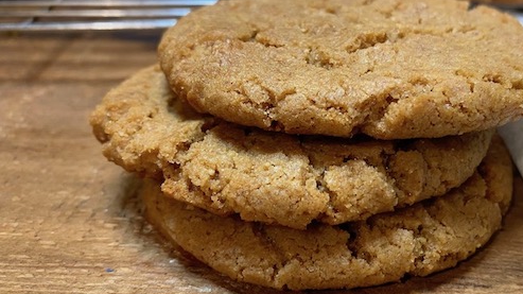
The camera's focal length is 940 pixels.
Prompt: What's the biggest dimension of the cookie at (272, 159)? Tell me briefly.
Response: Around 8.1 cm long.

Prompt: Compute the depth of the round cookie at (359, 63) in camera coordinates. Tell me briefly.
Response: Close to 21.2 cm.

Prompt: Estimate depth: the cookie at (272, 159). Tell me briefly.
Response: Estimated at 20.4 cm.

